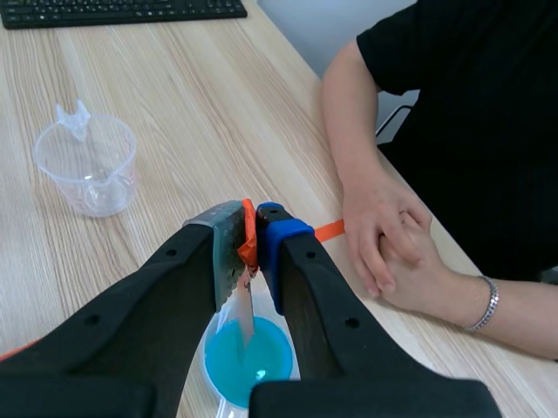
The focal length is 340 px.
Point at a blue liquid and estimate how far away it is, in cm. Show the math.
Pixel: (235, 369)
Edges: (212, 383), (282, 332)
Span in the image = sqrt((282 - 212)^2 + (383 - 332)^2) = 87 px
Physical span ≈ 7.8 cm
Depth = focal length * physical span / span in the image = 340 * 7.8 / 87 = 30.5 cm
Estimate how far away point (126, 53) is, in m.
0.560
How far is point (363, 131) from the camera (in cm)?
49.2
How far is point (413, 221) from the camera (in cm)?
40.6
